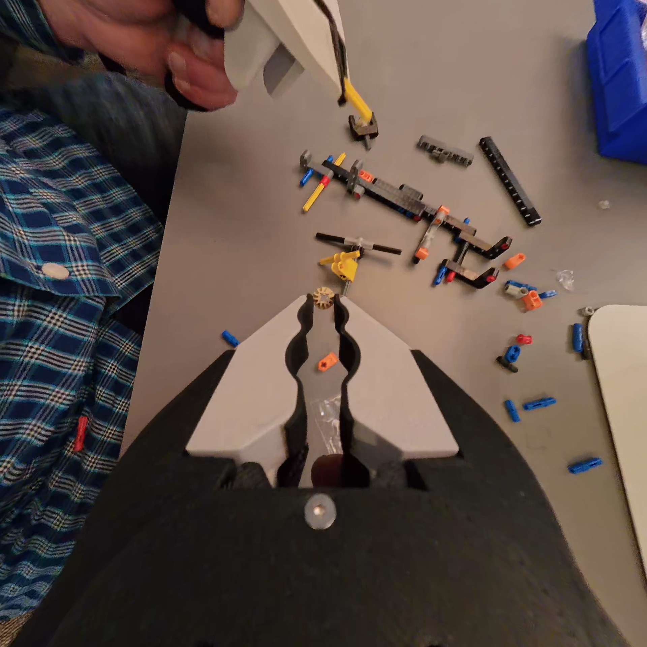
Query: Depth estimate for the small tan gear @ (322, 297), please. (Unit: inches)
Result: Around 6.0 in.
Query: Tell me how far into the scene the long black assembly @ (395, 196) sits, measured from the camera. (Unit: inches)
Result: Approximately 9.5 in.
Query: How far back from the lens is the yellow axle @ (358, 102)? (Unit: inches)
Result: Maybe 5.2 in.
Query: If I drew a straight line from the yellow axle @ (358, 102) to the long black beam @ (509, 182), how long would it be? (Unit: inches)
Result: It's about 8.0 in.
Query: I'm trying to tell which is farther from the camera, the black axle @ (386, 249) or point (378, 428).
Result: The black axle @ (386, 249) is the farther one.
